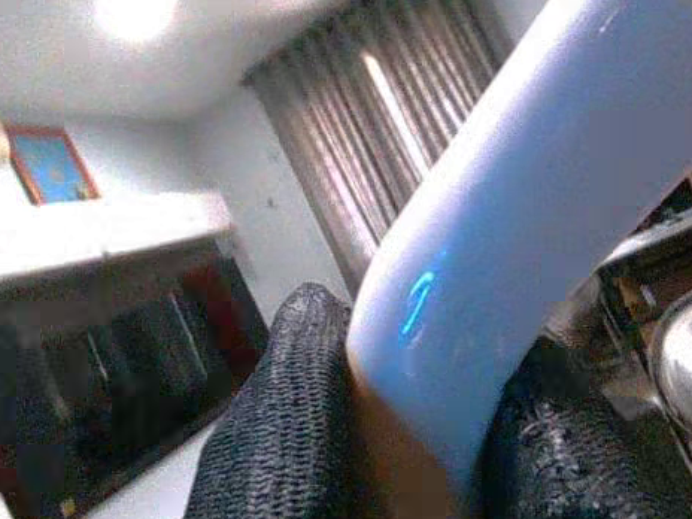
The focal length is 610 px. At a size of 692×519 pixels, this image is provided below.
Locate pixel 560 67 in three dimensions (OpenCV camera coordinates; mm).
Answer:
(24, -21, 67)

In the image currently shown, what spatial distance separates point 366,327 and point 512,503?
25 mm

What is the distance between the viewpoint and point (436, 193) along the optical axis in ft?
0.236

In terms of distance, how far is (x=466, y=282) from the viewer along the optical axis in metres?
0.068

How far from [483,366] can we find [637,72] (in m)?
0.036

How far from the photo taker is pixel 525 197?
0.067m

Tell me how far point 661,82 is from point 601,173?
0.45 inches

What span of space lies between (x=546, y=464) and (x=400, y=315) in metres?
0.022

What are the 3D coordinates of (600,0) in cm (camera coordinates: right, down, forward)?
(2.8, -2.8, 6.6)

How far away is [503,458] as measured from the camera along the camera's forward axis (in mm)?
63

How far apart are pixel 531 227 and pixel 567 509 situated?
29 mm

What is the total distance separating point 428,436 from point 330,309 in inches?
0.98

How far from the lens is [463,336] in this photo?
68 millimetres

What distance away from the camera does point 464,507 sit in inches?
2.85

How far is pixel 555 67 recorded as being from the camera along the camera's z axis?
0.220ft

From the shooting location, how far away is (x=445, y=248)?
6.9 centimetres

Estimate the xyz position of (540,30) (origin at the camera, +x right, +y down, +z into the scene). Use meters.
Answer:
(0.023, -0.027, 0.072)

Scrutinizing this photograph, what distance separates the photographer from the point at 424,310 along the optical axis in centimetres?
6.8
